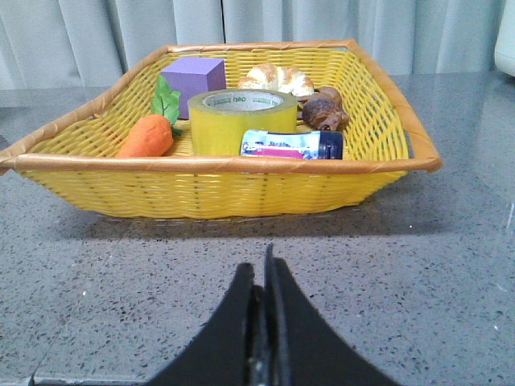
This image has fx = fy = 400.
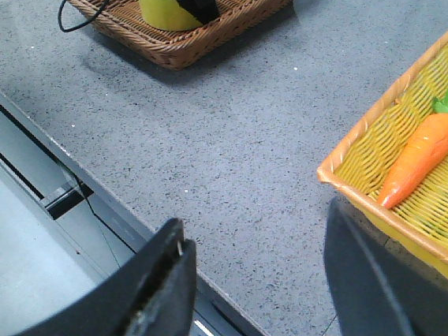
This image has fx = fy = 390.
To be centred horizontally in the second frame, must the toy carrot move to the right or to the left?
left
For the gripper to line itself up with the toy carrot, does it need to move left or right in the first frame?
left
